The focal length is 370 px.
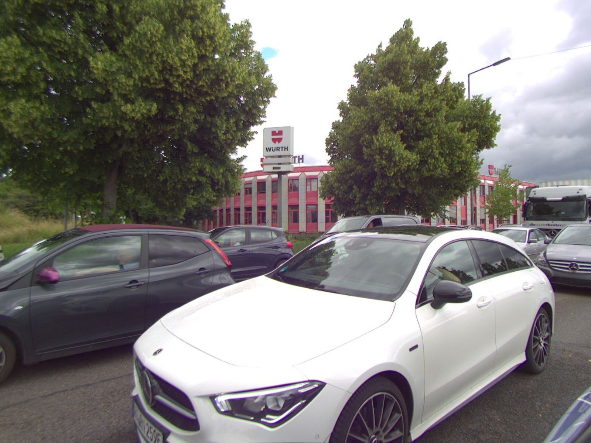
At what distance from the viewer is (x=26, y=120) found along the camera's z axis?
879 cm

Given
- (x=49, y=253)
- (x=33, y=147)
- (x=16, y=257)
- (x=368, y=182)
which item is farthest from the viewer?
(x=368, y=182)

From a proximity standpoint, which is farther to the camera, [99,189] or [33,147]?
[99,189]

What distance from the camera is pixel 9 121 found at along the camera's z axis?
8483 millimetres

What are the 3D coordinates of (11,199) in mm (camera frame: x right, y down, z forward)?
(-25468, -1875, 32804)

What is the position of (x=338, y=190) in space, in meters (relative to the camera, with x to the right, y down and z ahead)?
(2.29, -1.56, 19.23)

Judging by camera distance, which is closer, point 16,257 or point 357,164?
point 16,257

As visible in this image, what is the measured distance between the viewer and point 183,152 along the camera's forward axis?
37.7 ft

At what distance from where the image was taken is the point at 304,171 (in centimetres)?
4063

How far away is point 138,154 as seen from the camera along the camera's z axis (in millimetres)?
10102

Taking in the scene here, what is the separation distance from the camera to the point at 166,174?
1137 centimetres

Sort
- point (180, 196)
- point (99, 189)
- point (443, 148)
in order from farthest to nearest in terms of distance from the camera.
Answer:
point (443, 148) → point (180, 196) → point (99, 189)

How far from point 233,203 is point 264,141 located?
64.7 ft

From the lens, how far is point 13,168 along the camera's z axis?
1104 cm

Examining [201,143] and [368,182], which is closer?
[201,143]

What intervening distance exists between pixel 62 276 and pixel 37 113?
7.02 m

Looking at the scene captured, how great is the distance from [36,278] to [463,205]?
45561mm

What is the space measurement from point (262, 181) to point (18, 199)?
23.5m

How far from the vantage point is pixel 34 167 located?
1128 cm

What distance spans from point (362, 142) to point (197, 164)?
943 cm

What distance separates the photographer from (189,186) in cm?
1224

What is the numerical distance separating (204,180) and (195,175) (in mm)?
367

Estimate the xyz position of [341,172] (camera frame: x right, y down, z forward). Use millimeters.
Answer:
(2407, -2461, 19087)
